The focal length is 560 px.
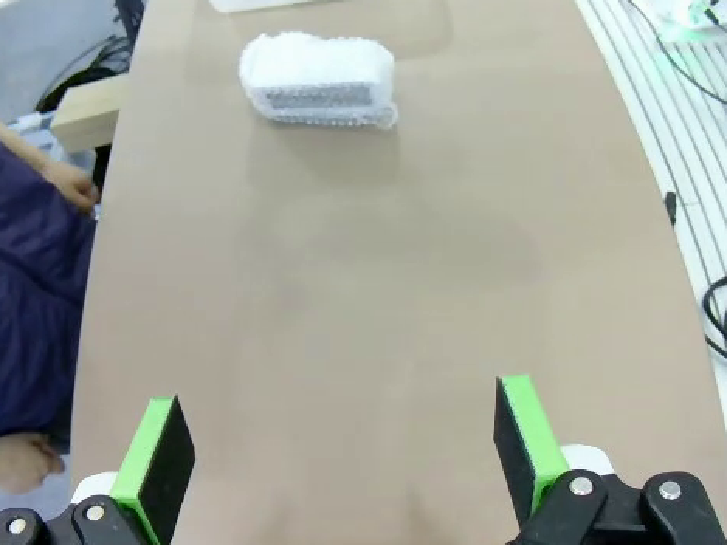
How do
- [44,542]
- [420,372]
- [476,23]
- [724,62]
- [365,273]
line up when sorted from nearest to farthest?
[44,542] < [420,372] < [365,273] < [476,23] < [724,62]

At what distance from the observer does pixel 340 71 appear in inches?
20.53

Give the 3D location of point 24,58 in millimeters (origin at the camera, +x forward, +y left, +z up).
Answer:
(2101, 1539, 966)

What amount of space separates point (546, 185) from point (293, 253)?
0.848 feet

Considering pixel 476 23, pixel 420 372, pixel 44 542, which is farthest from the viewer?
pixel 476 23

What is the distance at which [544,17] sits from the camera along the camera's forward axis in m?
0.639

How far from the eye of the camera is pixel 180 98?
0.634 meters

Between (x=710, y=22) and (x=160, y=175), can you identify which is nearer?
(x=160, y=175)

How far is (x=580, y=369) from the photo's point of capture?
46.1 cm

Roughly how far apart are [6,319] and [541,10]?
75.0 cm

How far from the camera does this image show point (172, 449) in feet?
0.425

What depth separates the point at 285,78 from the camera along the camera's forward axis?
52.8 centimetres

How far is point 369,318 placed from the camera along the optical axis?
1.636 ft

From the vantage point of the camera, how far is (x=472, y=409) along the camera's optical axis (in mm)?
456

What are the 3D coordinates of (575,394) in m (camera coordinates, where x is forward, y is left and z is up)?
(0.452, -0.182, -0.105)

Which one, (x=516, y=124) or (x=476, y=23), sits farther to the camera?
(x=476, y=23)

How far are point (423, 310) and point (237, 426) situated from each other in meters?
0.192

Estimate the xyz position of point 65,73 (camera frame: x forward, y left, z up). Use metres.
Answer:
(2.015, 1.237, 0.823)

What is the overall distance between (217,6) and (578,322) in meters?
0.585

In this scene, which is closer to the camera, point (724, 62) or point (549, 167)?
point (549, 167)

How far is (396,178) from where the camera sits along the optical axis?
0.556m

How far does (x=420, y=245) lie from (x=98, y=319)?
32.6cm

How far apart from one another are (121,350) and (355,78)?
347 millimetres
